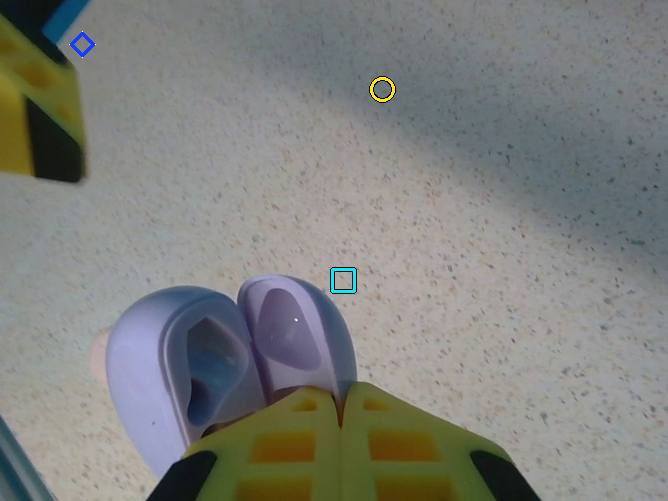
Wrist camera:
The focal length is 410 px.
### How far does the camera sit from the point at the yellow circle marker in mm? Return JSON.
{"value_mm": 364}

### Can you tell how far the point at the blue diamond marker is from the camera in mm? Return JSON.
{"value_mm": 537}

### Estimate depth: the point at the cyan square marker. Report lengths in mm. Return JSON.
{"value_mm": 322}

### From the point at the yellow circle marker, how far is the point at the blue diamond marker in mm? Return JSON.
{"value_mm": 436}

